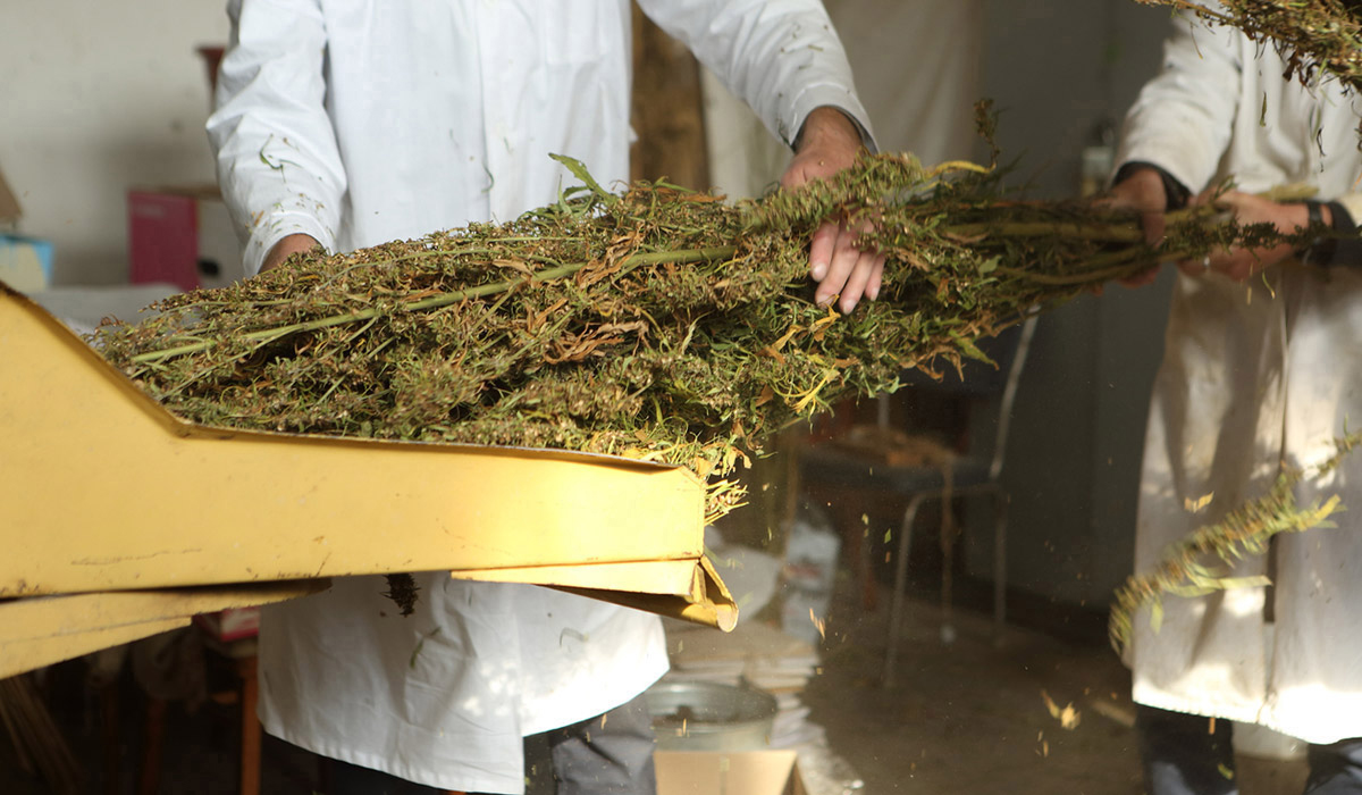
Relative to the camera, the stool leg at pixel (899, 588) sits at a depth of eight feet.
